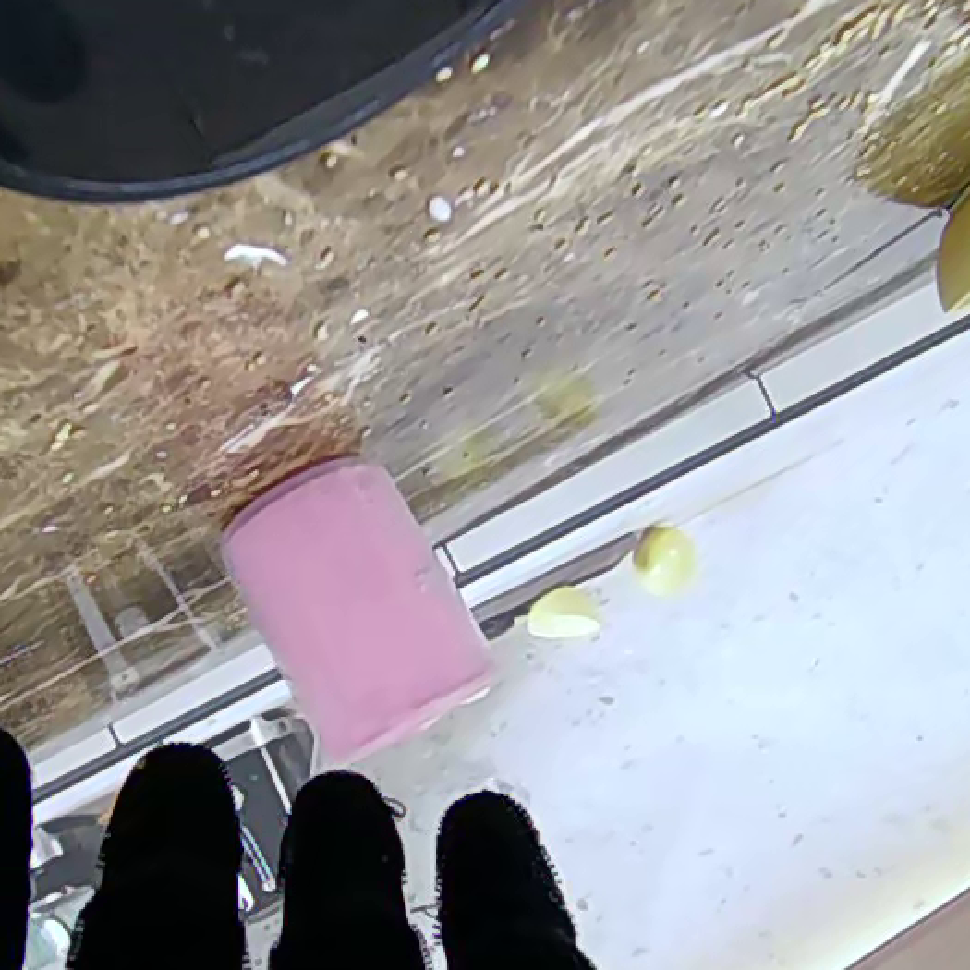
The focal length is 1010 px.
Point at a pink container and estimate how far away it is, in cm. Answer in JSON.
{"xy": [357, 608], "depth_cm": 28.5}
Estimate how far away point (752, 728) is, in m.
0.66
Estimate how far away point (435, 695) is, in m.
0.28
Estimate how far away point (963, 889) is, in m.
0.64
